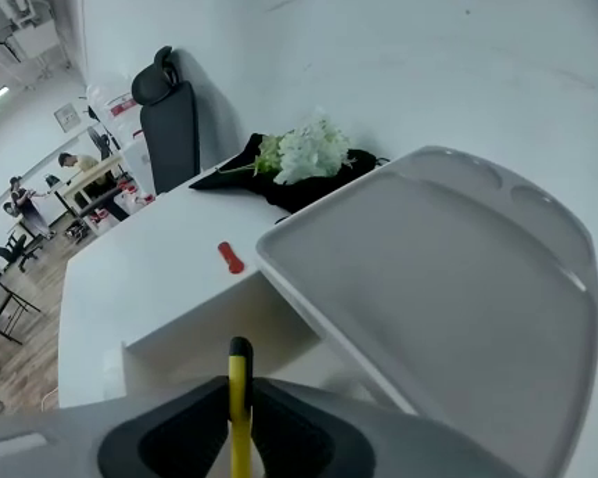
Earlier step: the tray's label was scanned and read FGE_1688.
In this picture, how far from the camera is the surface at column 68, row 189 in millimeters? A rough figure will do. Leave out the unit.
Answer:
1371
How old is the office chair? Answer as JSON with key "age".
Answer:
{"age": "can't tell from the photo"}
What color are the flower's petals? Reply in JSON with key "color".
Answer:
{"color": "white"}
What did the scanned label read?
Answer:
FGE_1688
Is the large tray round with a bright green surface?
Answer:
No, it's grey and not round.
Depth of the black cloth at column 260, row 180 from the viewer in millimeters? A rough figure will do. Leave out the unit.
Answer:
342
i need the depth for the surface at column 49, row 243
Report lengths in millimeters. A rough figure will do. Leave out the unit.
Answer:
2351
